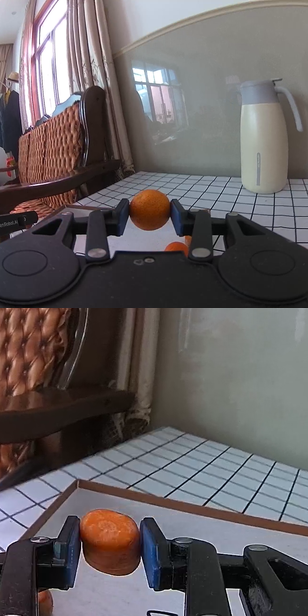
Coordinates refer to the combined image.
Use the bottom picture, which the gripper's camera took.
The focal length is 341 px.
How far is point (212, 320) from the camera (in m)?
0.62
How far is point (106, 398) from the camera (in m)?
0.61
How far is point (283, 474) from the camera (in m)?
0.52
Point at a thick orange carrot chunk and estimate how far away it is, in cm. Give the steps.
Location: (110, 534)
Opposite edges: (110, 509), (110, 574)
Size in the image = 574 - 509 = 65 px
Physical size ~ 2.7 cm
Depth = focal length * physical size / size in the image = 341 * 2.7 / 65 = 14.2 cm
